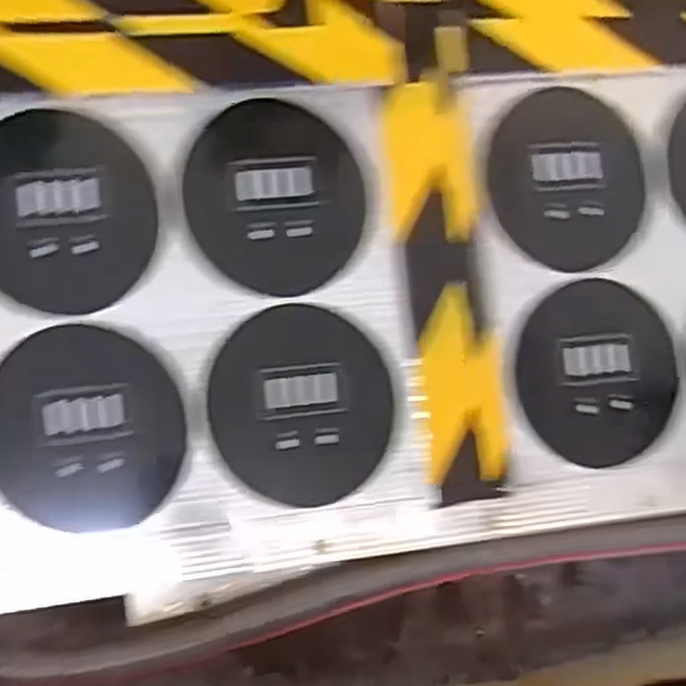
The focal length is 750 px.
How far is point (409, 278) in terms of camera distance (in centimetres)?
50.8

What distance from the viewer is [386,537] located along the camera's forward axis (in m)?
0.480

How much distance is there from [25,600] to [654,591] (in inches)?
21.54

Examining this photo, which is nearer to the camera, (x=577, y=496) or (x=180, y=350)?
(x=180, y=350)

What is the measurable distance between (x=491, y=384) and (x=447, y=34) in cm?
24.0

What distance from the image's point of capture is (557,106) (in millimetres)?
558

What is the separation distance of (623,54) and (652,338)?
19.8 centimetres

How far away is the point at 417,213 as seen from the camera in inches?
20.58

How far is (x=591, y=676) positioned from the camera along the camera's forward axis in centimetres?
62.8

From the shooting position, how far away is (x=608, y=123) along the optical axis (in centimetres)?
56.4

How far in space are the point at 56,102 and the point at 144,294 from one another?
0.423 feet

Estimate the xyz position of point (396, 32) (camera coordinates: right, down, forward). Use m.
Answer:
(0.032, -0.204, 0.549)

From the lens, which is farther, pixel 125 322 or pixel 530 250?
pixel 530 250

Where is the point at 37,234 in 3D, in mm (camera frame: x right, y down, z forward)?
(-188, -63, 457)

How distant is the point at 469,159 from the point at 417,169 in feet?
0.123

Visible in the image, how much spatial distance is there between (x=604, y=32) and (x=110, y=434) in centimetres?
43.3

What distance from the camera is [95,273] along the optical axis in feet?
1.514

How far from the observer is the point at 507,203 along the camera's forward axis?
1.759 feet

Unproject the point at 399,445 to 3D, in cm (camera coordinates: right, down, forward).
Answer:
(3.4, 7.0, 48.9)

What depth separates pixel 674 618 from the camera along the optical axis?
0.692m

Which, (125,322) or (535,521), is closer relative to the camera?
(125,322)
